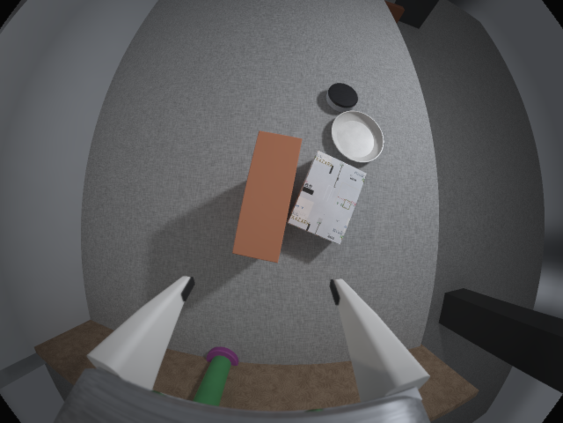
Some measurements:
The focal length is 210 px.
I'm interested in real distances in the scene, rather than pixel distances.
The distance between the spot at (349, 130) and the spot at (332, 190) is 20 centimetres.
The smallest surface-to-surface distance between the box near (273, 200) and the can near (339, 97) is 22 centimetres.
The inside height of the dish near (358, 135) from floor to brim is 2 centimetres.
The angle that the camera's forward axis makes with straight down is 3 deg.
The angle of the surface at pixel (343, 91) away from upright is 90 deg.
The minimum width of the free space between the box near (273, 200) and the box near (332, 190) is 1 centimetre.
